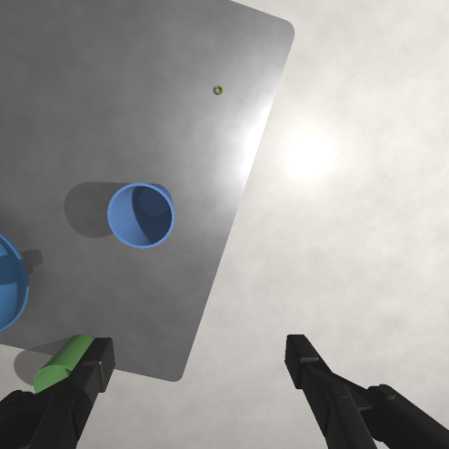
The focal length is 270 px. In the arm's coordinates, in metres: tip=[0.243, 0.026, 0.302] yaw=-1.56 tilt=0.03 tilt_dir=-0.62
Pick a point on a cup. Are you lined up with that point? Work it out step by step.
Cup: pixel (141, 214)
Where the gripper would land: (193, 214)
Gap right in the picture ≈ -0.075 m
Gap up in the picture ≈ 0.004 m
Picture right, in the arm's axes = (cos(yaw), sin(yaw)) = (cos(-1.56), sin(-1.56)) = (0.011, -1.000)
Picture up, in the arm's axes = (-sin(yaw), cos(yaw)) = (1.000, 0.011)
Move = gap right · picture right + gap up · picture up = -0.075 · (0.011, -1.000) + 0.004 · (1.000, 0.011) = (0.003, 0.075) m
New position = tip + move = (0.243, 0.026) + (0.003, 0.075) = (0.246, 0.101) m
Distance to move = √(0.003² + 0.075²) = 0.075 m
Lined up (within 0.02 m)? 0.075 ≥ 0.02, so no
